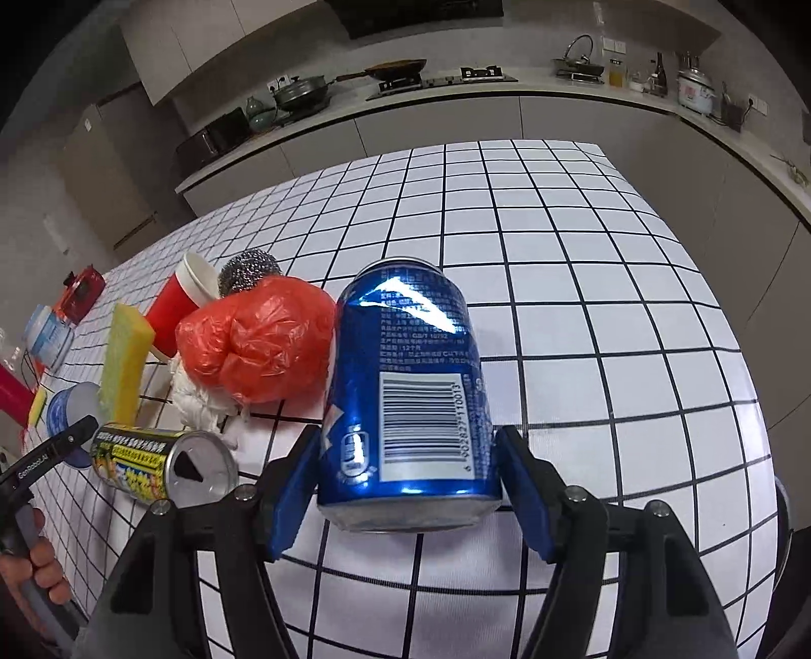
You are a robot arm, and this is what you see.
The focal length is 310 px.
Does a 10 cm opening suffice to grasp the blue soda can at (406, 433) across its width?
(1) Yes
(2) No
1
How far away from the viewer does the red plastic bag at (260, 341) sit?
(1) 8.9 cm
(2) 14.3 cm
2
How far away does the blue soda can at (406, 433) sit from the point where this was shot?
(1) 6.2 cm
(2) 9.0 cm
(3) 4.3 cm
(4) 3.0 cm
2
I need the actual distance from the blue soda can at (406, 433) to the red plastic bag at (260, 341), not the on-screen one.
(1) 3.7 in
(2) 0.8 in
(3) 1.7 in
1
